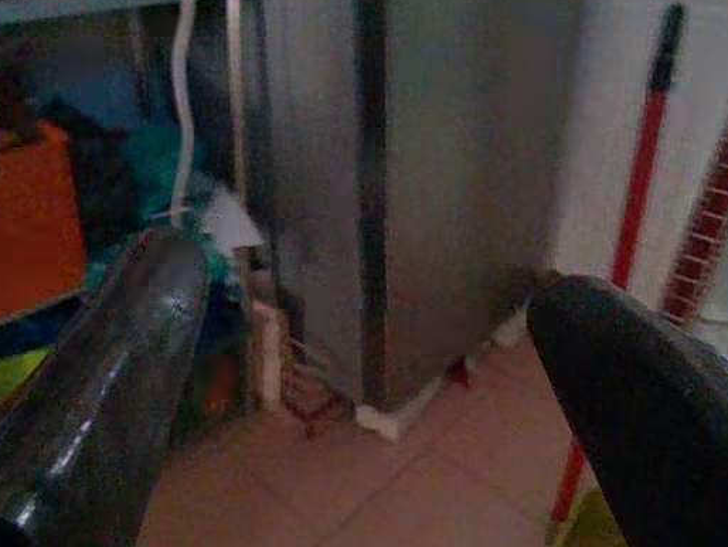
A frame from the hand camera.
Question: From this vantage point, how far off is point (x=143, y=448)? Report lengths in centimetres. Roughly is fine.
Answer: around 7 cm

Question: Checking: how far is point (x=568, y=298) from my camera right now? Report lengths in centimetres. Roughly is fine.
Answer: around 10 cm

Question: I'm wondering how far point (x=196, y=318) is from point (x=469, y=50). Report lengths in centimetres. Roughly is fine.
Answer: around 87 cm

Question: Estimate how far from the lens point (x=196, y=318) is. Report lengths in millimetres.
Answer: around 88 mm

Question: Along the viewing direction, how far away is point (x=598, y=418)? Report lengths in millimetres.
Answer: around 83 mm

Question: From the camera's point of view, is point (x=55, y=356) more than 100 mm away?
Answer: no

